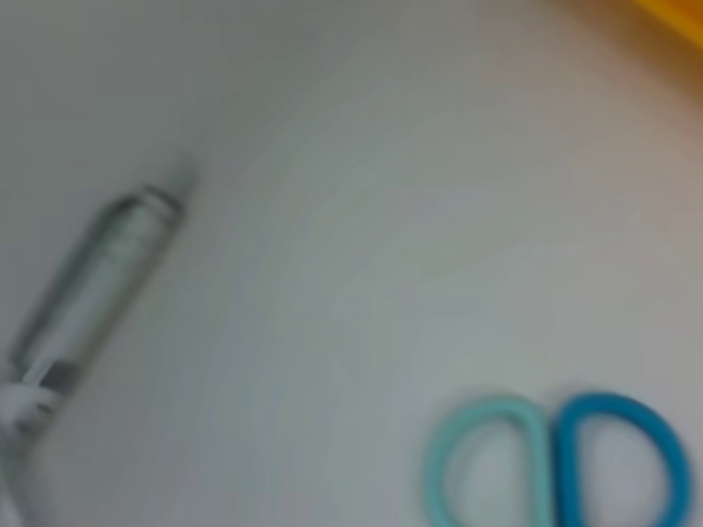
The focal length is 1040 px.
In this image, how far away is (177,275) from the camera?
9.18 inches

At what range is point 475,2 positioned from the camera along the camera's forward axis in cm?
24.7

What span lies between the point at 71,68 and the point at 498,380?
0.125 m

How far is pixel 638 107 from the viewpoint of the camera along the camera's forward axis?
0.236m

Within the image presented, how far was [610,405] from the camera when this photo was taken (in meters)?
0.214

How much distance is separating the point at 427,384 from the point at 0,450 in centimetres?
9.1

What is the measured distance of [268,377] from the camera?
0.225 meters

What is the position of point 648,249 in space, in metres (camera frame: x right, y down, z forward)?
(0.063, -0.003, 0.226)

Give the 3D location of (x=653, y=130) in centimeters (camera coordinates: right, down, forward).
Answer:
(6.7, -2.9, 23.4)

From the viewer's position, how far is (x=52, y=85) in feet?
0.820

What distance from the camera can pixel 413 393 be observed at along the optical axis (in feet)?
0.726

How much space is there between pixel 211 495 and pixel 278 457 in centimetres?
1.6

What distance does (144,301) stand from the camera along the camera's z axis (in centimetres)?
23.2

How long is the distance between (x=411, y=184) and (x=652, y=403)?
0.069 m

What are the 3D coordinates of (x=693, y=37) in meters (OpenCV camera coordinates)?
(0.067, -0.045, 0.210)

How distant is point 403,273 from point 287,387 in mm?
35

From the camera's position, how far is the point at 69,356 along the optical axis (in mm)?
224

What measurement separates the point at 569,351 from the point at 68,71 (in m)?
0.134
